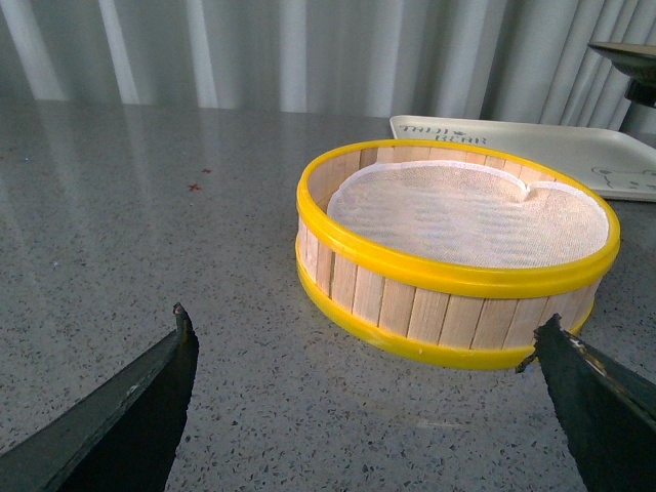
**Within 4cm, is the end effector aimed at the steamer basket at (424, 310)?**
nope

